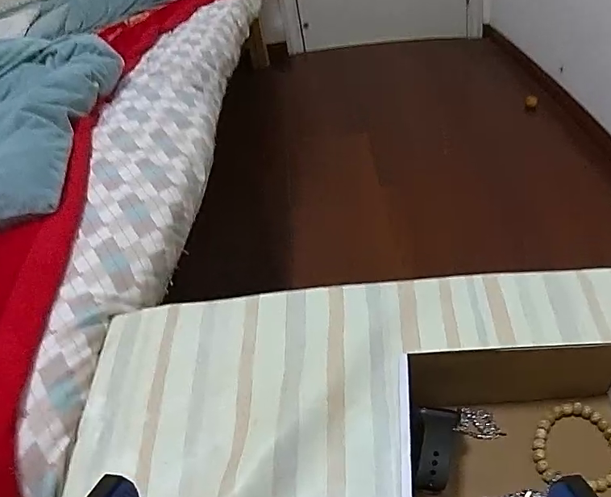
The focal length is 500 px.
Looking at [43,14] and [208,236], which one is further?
[43,14]

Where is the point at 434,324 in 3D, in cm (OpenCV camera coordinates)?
(11.3, 6.5, 41.7)

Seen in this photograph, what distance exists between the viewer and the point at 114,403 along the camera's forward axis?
40.7cm

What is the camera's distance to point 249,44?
2114 millimetres

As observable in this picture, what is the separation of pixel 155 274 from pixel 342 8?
1968mm

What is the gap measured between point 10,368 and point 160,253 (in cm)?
23.6

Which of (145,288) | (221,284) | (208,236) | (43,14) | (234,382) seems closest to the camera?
(234,382)

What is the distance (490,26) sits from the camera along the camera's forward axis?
2.12 metres

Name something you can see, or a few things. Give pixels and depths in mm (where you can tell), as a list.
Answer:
- black watch (434,453): 278 mm
- wooden bead bracelet (579,444)

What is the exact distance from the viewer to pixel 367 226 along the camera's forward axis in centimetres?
122.4

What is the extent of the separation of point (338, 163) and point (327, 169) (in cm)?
4.0

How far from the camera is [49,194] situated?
1.897ft

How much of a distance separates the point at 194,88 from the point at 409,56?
1.44m

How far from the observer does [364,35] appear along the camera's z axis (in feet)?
7.25

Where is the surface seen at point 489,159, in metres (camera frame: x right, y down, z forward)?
(0.536, -0.278, 1.383)

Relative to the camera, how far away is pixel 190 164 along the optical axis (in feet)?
2.37

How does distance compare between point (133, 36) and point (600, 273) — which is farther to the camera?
point (133, 36)

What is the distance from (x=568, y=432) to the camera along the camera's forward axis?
1.041 ft
